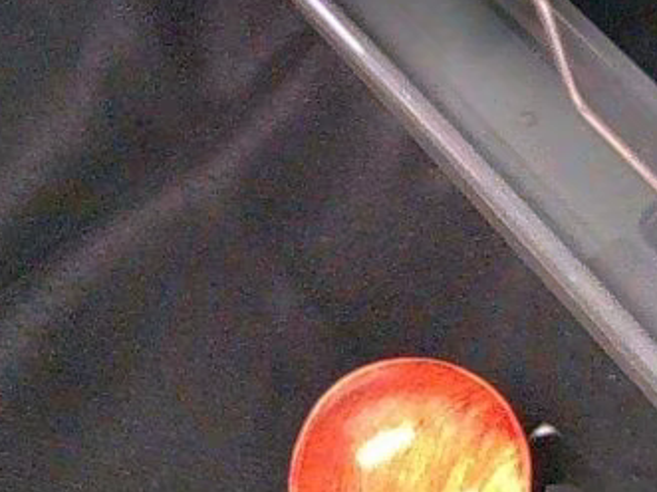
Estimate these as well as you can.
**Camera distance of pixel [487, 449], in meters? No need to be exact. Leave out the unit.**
0.20

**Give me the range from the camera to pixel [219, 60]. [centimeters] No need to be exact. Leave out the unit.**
26

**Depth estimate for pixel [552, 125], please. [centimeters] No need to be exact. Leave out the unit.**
24

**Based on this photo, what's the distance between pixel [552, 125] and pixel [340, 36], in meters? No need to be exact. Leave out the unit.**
0.07

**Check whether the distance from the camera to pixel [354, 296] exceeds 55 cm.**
Nope

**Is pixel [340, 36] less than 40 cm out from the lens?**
Yep

